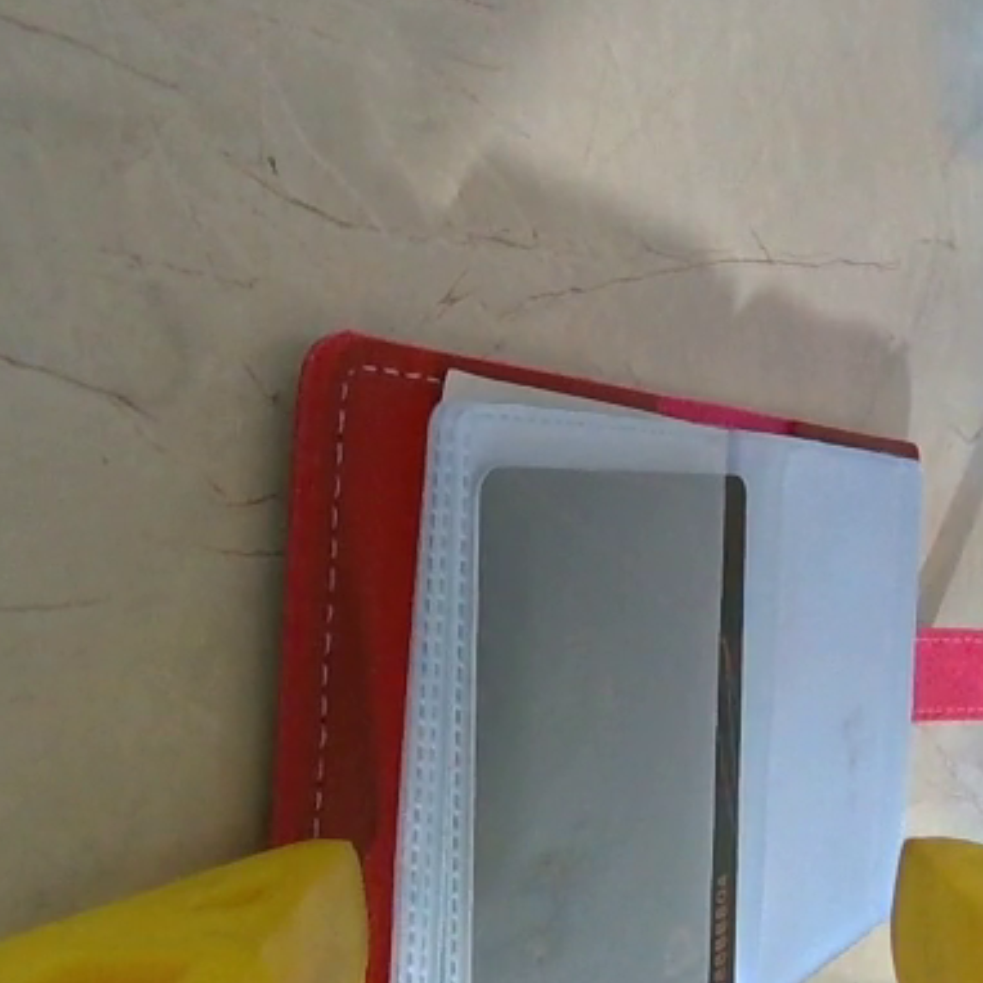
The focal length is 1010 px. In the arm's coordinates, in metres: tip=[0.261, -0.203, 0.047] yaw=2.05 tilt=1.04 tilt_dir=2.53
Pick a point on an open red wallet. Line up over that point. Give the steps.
Open red wallet: pixel (351, 613)
Spot straight below the gripper: (483, 856)
Offset right in the image ≈ -0.012 m
Offset up in the image ≈ 0.027 m
Image right, in the arm's axes = (cos(yaw), sin(yaw)) = (cos(2.05), sin(2.05)) = (-0.461, 0.887)
Image up, in the arm's axes = (-sin(yaw), cos(yaw)) = (-0.887, -0.461)
Move = offset right × image right + offset up × image up = -0.012 × (-0.461, 0.887) + 0.027 × (-0.887, -0.461) = (-0.018, -0.023) m
Target = tip + move = (0.261, -0.203) + (-0.018, -0.023) = (0.243, -0.226) m
Distance to move = √((-0.018)² + (-0.023)²) = 0.029 m
Lined up to begin with (within 0.02 m)? 0.029 ≥ 0.02, so no
